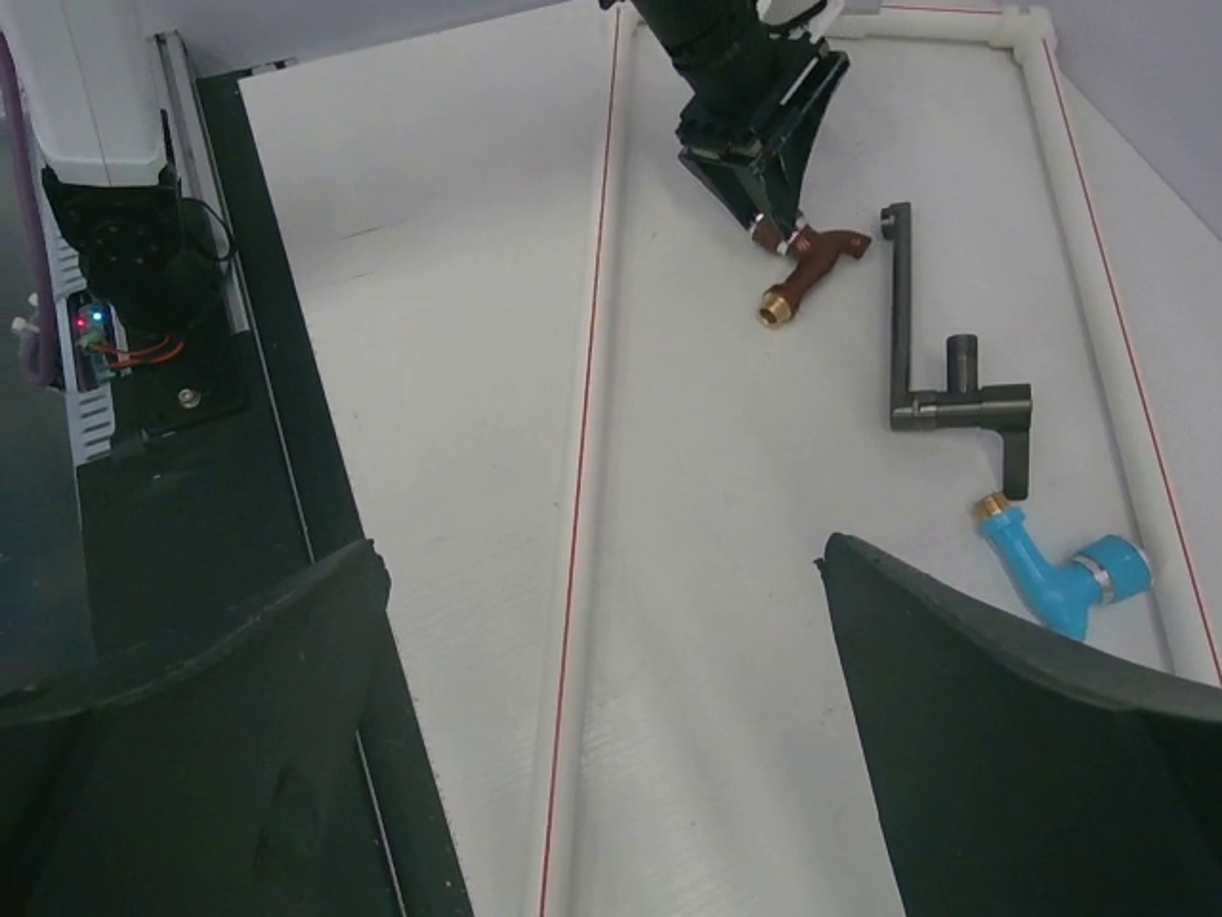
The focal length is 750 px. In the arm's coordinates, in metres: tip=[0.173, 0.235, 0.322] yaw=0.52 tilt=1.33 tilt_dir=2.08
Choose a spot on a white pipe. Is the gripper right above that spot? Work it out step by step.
White pipe: at (562, 698)
Where the gripper would land: (594, 732)
Offset right in the image ≈ -0.019 m
Offset up in the image ≈ 0.018 m
Image right, in the arm's axes = (cos(yaw), sin(yaw)) = (cos(0.52), sin(0.52)) = (0.868, 0.497)
Image up, in the arm's axes = (-sin(yaw), cos(yaw)) = (-0.497, 0.868)
Move = offset right * image right + offset up * image up = -0.019 * (0.868, 0.497) + 0.018 * (-0.497, 0.868) = (-0.025, 0.006) m
Goal = tip + move = (0.173, 0.235) + (-0.025, 0.006) = (0.148, 0.241) m
Length of the move = sqrt((-0.025)^2 + 0.006^2) = 0.026 m
Lined up (within 0.02 m)? 0.026 >= 0.02, so no
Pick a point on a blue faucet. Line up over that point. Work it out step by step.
Blue faucet: at (1110, 572)
Where the gripper would land: (594, 732)
Offset right in the image ≈ 0.313 m
Offset up in the image ≈ 0.089 m
Image right, in the arm's axes = (cos(yaw), sin(yaw)) = (cos(0.52), sin(0.52)) = (0.868, 0.497)
Image up, in the arm's axes = (-sin(yaw), cos(yaw)) = (-0.497, 0.868)
Move = offset right * image right + offset up * image up = 0.313 * (0.868, 0.497) + 0.089 * (-0.497, 0.868) = (0.227, 0.233) m
Goal = tip + move = (0.173, 0.235) + (0.227, 0.233) = (0.400, 0.468) m
Length of the move = sqrt(0.227^2 + 0.233^2) = 0.325 m
Already lined up (within 0.02 m)? 0.325 >= 0.02, so no
